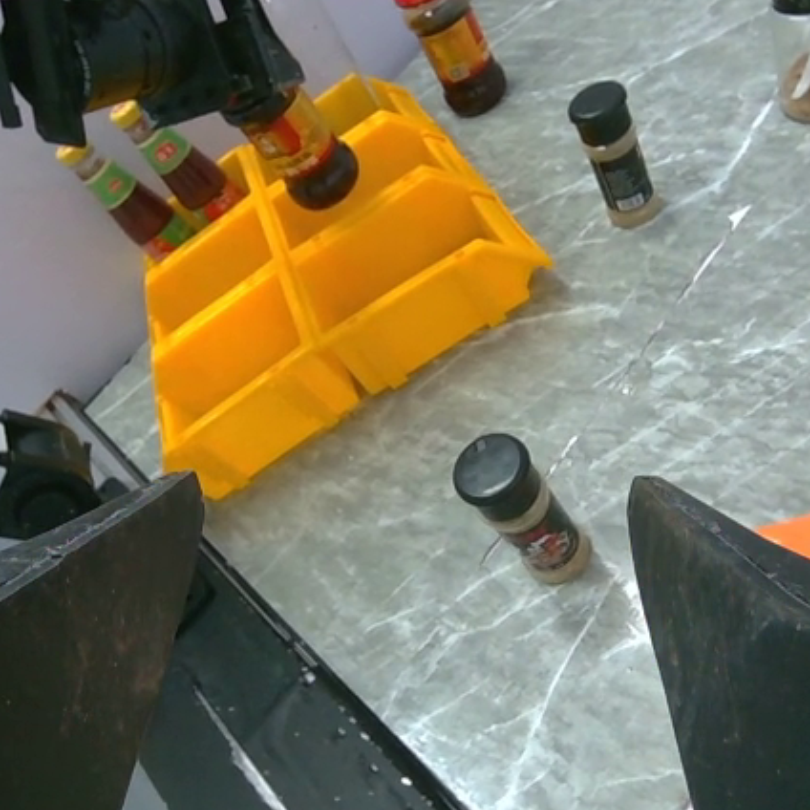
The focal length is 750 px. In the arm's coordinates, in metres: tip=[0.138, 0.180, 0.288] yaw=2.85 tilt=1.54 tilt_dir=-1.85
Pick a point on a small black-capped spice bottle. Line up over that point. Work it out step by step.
Small black-capped spice bottle: at (495, 478)
Where the gripper would land: (703, 774)
Offset right in the picture ~ -0.054 m
Offset up in the picture ~ 0.118 m
Picture right, in the arm's axes = (cos(yaw), sin(yaw)) = (cos(2.85), sin(2.85)) = (-0.958, 0.287)
Picture up, in the arm's axes = (-sin(yaw), cos(yaw)) = (-0.287, -0.958)
Move = offset right * picture right + offset up * picture up = -0.054 * (-0.958, 0.287) + 0.118 * (-0.287, -0.958) = (0.018, -0.129) m
New position = tip + move = (0.138, 0.180) + (0.018, -0.129) = (0.156, 0.051) m
Distance to move = sqrt(0.018**2 + (-0.129)**2) = 0.130 m
Lined up to begin with (within 0.02 m)? 0.130 >= 0.02, so no
